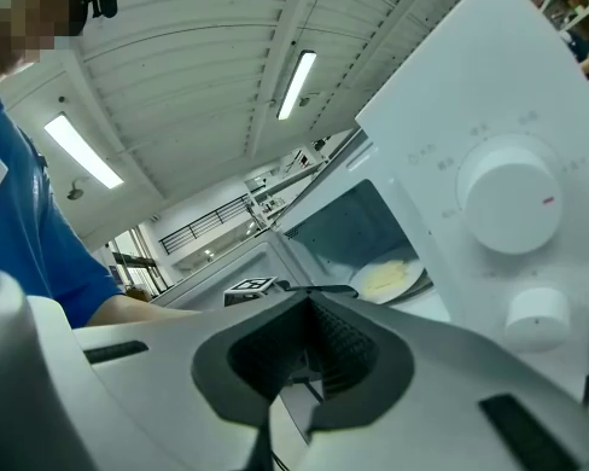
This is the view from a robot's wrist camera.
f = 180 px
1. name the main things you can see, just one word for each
microwave, plate, food, knobs, gripper, person, ceiling, lights, railing
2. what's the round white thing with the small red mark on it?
a control knob
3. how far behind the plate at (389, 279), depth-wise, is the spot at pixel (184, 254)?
3.83 m
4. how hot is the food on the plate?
i can't tell how hot it is just from a photo.
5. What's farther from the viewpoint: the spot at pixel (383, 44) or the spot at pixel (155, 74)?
The spot at pixel (383, 44)
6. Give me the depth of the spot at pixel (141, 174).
1.93 m
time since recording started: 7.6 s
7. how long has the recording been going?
it's been going for 7.6 seconds.
